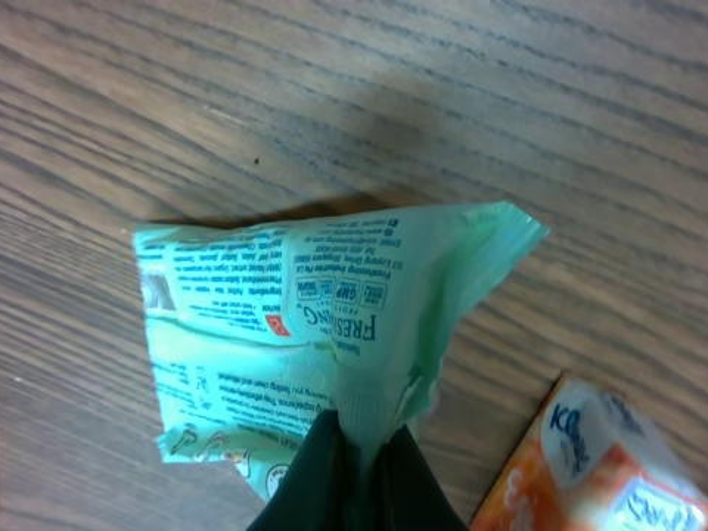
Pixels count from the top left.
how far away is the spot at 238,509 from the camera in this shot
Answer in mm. 184mm
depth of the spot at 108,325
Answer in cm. 16.9cm
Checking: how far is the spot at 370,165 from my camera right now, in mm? 149mm
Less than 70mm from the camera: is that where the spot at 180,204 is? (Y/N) N
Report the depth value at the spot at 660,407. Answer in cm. 16.1cm
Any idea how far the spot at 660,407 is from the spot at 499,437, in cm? 5.6cm
